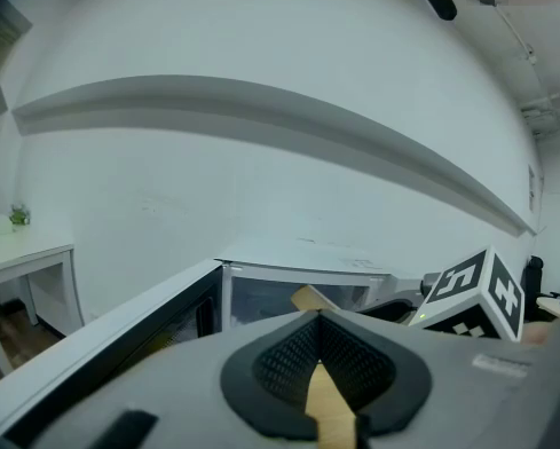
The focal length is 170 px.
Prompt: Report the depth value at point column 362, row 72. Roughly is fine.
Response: 0.52 metres

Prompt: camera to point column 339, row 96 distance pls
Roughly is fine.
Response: 0.52 metres

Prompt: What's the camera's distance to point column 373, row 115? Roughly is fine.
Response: 0.53 metres

